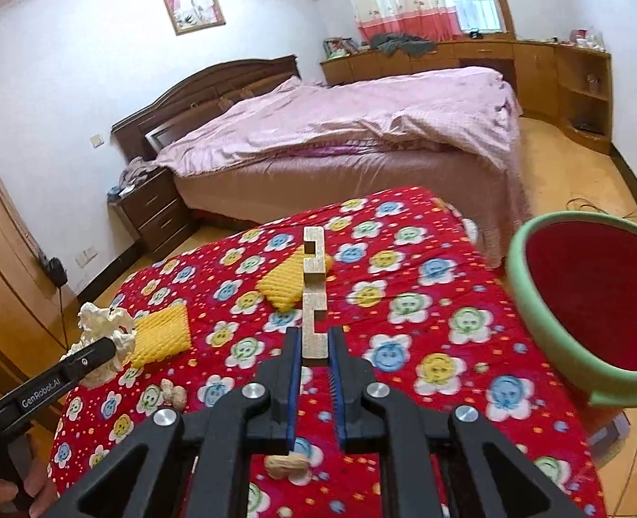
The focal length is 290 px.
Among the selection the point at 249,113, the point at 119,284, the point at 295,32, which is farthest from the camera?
the point at 295,32

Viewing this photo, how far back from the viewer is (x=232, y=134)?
1.65m

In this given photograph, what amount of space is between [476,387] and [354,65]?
3.59 metres

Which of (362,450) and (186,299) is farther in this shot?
(186,299)

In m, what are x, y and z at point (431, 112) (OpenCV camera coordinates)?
(0.330, -0.426, 0.729)

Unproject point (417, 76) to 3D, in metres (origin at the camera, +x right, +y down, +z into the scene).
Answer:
(0.731, -1.335, 1.745)

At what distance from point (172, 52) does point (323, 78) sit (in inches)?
78.88

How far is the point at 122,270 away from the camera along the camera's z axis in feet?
6.00

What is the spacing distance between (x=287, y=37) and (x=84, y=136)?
2.40 metres

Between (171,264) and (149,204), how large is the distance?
1.47m

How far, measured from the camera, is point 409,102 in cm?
109.2

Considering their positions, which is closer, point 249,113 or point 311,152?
point 311,152

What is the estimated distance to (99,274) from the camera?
168.1 centimetres

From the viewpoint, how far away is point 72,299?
1469 millimetres

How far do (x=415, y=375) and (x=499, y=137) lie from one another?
2.425 ft

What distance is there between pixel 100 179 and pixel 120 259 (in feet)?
2.03

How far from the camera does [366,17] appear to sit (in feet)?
8.37

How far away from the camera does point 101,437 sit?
0.698ft

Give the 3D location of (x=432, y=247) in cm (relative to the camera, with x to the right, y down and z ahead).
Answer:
(12.4, -1.2, 30.3)

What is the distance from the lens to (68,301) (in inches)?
54.69

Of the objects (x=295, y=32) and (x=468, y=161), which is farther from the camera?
(x=295, y=32)

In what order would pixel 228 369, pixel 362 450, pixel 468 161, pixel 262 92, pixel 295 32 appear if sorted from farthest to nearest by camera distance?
pixel 295 32 > pixel 262 92 > pixel 468 161 > pixel 228 369 > pixel 362 450

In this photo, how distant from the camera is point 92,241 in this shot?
160.8 centimetres
